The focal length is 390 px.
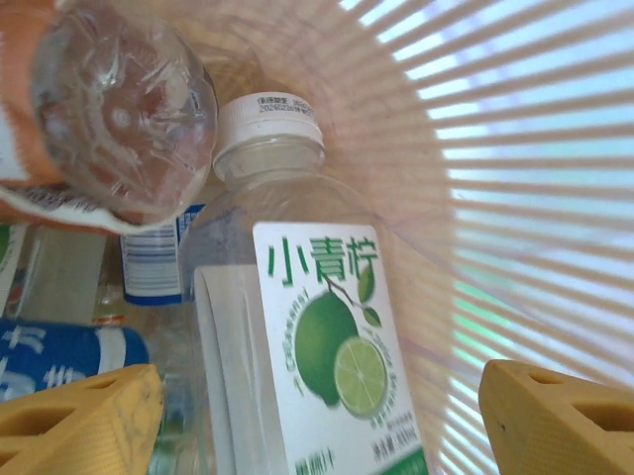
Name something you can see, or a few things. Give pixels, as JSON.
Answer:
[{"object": "crumpled clear bottle", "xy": [119, 109]}, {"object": "lime label", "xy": [327, 336]}]

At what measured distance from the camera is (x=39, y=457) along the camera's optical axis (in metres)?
0.056

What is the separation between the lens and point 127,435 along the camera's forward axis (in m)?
0.079

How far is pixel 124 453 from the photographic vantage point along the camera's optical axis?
0.078 m

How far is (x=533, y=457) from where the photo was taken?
72 millimetres

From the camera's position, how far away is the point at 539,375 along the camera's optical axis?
80mm

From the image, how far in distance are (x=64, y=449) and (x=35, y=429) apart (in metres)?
0.018

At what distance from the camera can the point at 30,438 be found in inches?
2.39

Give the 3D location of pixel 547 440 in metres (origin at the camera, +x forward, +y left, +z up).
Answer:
(0.068, -0.041, -0.036)

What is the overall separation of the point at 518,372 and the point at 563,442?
0.019m

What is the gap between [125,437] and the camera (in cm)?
7.8

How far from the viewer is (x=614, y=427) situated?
7.0 cm

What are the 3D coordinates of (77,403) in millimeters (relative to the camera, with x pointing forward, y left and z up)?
(72, 44, -31)
